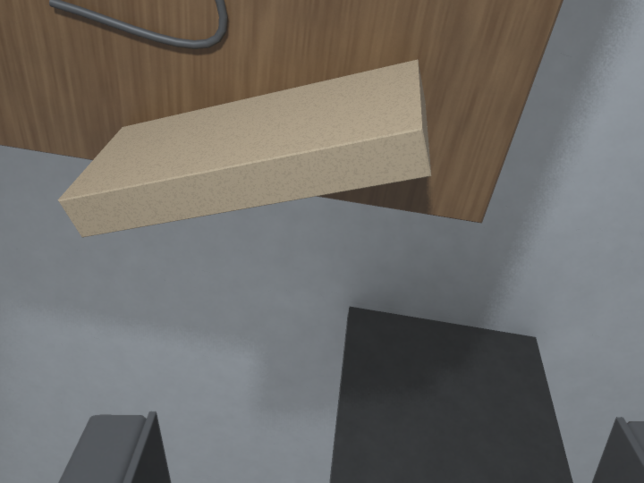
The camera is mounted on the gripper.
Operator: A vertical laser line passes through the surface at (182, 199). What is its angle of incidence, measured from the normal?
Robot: ~0 degrees
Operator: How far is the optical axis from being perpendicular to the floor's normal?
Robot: ~52 degrees
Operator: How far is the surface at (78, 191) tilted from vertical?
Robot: ~1 degree
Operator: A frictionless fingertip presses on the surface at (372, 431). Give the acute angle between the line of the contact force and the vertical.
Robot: ~90 degrees
